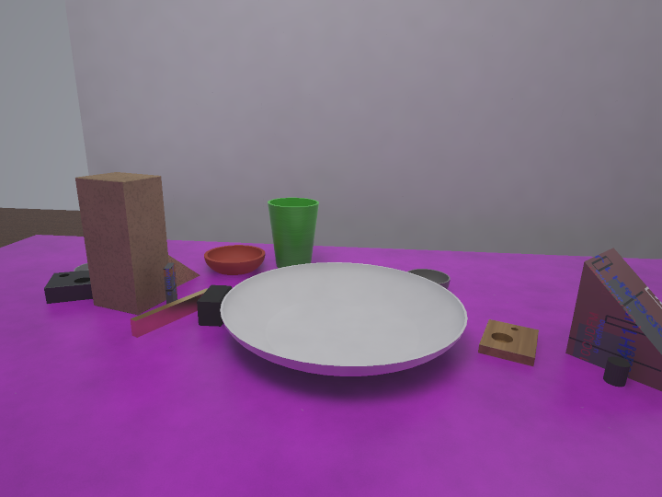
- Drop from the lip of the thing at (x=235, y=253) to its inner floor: 17 millimetres
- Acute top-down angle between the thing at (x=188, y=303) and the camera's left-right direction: 58°
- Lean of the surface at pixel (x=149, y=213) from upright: 0°
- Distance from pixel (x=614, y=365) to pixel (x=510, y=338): 90 millimetres
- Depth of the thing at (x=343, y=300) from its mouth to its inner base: 32 millimetres
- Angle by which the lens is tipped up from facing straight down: 73°
